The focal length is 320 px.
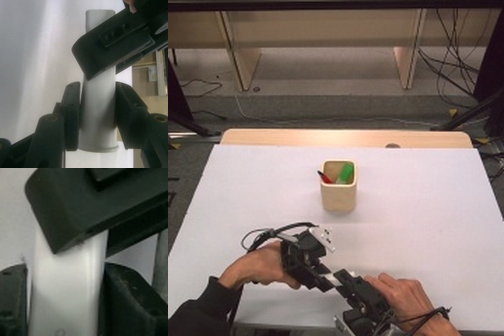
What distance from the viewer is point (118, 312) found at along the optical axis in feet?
0.282

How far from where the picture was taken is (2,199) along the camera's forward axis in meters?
0.165

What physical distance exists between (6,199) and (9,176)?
0.014 metres

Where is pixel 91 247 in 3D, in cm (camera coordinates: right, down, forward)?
(0.2, -0.1, 8.5)

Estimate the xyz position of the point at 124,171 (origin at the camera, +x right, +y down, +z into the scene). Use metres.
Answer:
(0.009, -0.020, 0.082)

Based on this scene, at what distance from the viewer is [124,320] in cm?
8.3

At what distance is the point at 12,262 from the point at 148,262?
0.257 feet

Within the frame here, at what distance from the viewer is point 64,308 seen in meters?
0.085

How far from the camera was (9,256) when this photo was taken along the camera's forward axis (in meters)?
0.161

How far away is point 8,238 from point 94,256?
0.088m

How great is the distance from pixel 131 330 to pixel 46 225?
0.115ft

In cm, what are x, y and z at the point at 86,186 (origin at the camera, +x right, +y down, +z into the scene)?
(0.0, -1.7, 8.4)

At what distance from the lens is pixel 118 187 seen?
83 mm

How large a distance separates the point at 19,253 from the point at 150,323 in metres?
0.104

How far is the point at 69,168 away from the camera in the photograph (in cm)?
8.5

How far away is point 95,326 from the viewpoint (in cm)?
8.6

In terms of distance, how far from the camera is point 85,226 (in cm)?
8.2
